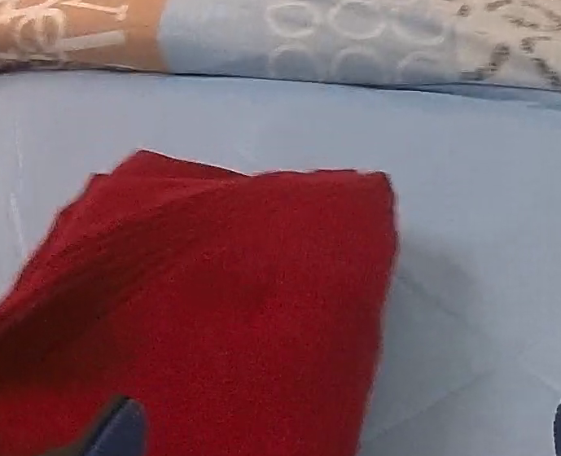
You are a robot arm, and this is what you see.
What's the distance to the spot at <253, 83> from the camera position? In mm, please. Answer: That's 772 millimetres.
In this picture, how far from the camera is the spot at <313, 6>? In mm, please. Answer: Roughly 769 millimetres from the viewpoint.
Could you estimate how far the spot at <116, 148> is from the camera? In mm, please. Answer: 568 millimetres or so.
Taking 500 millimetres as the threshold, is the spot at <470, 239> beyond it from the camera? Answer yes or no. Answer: no
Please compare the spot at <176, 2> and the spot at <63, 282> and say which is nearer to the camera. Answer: The spot at <63, 282> is in front.
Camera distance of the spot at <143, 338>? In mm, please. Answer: That's 221 millimetres.
